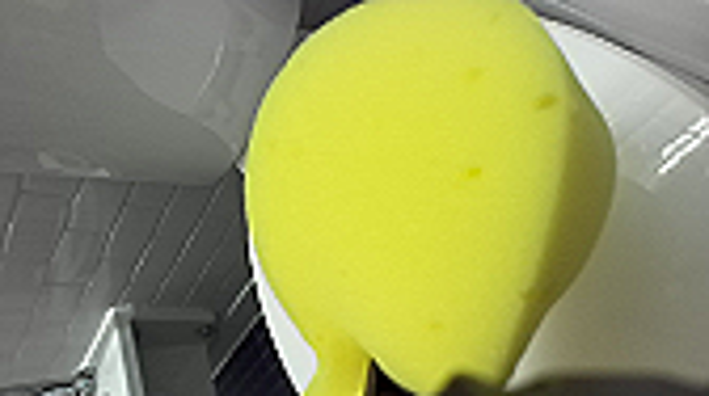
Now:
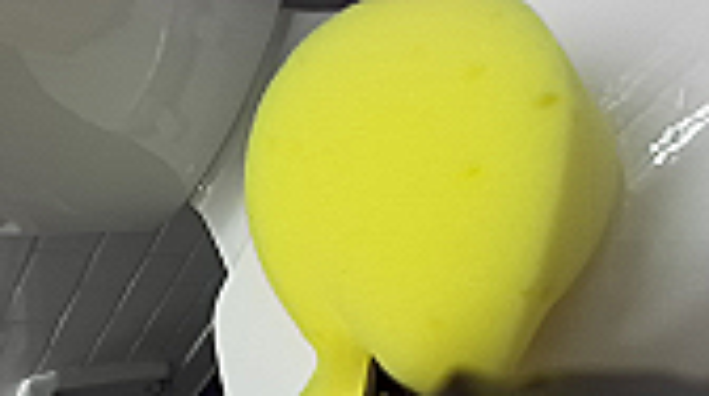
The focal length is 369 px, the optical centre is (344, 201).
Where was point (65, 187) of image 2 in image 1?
[157, 150]
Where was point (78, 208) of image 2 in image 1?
[164, 165]
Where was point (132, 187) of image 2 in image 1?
[198, 152]
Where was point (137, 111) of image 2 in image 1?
[203, 101]
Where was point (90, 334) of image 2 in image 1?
[158, 278]
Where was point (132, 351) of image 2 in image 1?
[188, 298]
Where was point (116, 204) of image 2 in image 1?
[187, 164]
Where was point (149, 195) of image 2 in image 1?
[209, 159]
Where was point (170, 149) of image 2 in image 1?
[223, 127]
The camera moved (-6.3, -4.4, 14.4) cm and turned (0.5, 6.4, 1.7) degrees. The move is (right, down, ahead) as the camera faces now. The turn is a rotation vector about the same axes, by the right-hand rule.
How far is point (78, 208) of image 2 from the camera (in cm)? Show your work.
In image 1: (164, 165)
Lens distortion: small
Corrected for the turn = (164, 165) rotated by (-0.5, -6.4, -1.7) degrees = (109, 172)
Disparity in y = 172 - 208 = -36 px
Pixels from centre = 172 - 201 = -29 px
Depth = (focal length · move down - pixels from centre · move ahead) / disparity = (369 · (-4.4) - (-29) · 14.4) / (-36) = (-1623.6 - (-417.6)) / (-36) = -1206 / (-36) = 33.5 cm
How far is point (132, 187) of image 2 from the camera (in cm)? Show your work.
In image 1: (198, 152)
Lens distortion: small
Corrected for the turn = (198, 152) rotated by (-0.5, -6.4, -1.7) degrees = (147, 158)
Disparity in y = 158 - 187 = -29 px
Pixels from centre = 158 - 201 = -43 px
Depth = (focal length · move down - pixels from centre · move ahead) / disparity = (369 · (-4.4) - (-43) · 14.4) / (-29) = (-1623.6 - (-619.2)) / (-29) = -1004.4 / (-29) = 34.6 cm
